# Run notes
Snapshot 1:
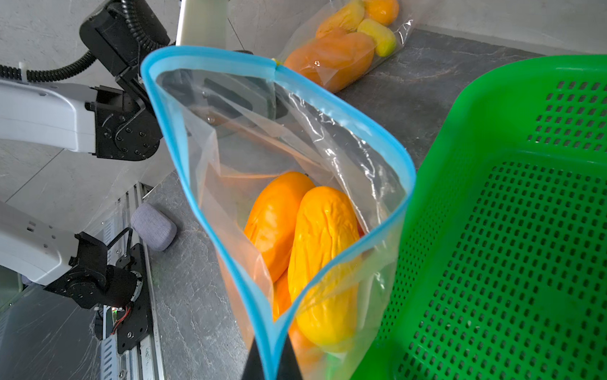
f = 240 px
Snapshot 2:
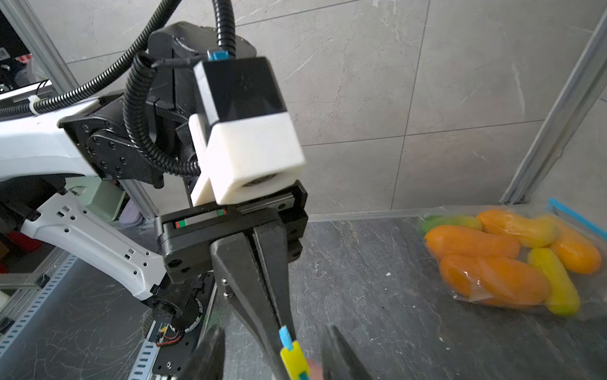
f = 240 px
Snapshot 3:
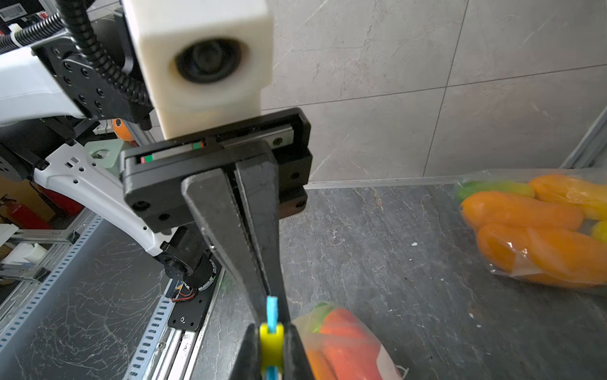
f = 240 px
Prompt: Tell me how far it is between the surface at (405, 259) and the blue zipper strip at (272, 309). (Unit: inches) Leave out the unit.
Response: 17.0

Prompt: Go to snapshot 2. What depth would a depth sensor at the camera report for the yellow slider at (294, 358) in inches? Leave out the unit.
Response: 4.5

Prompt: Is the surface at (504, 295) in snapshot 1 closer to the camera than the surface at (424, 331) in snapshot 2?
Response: Yes

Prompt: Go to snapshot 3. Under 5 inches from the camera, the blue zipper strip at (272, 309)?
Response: Yes

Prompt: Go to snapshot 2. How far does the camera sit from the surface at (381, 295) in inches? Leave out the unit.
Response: 19.6

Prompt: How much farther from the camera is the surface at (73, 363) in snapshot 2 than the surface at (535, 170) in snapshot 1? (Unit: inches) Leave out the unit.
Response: 4.6

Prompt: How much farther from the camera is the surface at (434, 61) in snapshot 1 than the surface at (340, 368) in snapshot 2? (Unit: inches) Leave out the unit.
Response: 15.6

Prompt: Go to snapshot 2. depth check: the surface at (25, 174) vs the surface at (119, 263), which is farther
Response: surface at (119, 263)

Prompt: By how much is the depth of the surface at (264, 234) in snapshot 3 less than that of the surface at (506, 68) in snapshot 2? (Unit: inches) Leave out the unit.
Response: 15.8

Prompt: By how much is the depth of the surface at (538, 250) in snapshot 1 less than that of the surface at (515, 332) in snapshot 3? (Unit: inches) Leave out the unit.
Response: 4.0

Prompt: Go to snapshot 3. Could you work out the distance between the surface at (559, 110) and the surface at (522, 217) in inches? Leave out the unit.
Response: 10.1

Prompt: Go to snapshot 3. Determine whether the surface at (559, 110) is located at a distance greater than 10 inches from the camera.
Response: Yes

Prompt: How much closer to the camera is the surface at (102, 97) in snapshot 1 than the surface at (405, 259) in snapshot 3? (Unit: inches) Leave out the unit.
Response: 8.8

